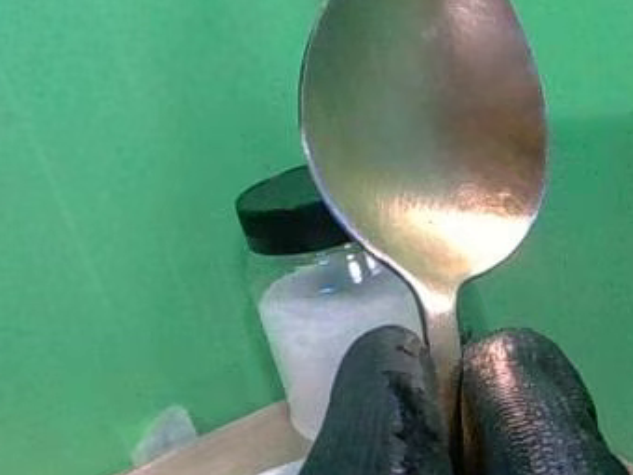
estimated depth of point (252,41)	448 mm
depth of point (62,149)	429 mm
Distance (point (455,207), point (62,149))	351 mm
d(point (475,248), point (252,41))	353 mm
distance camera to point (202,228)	454 mm
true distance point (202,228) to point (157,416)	117 mm
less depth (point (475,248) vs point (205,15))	Point (475,248)
